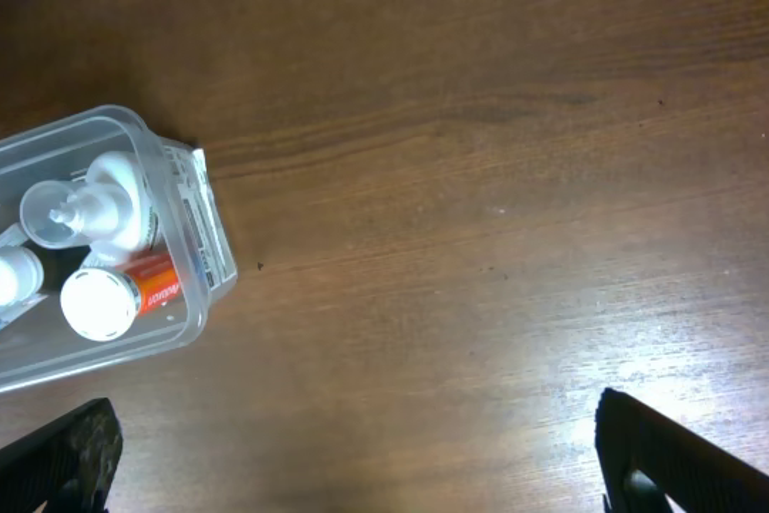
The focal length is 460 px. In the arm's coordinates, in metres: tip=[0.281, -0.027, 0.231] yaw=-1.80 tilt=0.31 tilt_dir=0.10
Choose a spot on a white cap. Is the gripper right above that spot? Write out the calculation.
White cap: pixel (6, 268)
Going straight down, the gripper lands at: (375, 257)
Error right in the picture: about -0.188 m
Error up in the picture: about 0.006 m (measured in the arm's xy plane; from this camera angle, the point appears below the landing spot)
Picture right, in the arm's axes = (cos(yaw), sin(yaw)) = (cos(-1.80), sin(-1.80)) = (-0.227, -0.974)
Picture up, in the arm's axes = (-sin(yaw), cos(yaw)) = (0.974, -0.227)
Move = error right * picture right + error up * picture up = -0.188 * (-0.227, -0.974) + 0.006 * (0.974, -0.227) = (0.049, 0.182) m
Goal = tip + move = (0.281, -0.027) + (0.049, 0.182) = (0.330, 0.155) m
Distance to move = sqrt(0.049^2 + 0.182^2) = 0.188 m
Lined up (within 0.02 m)? 0.188 >= 0.02, so no
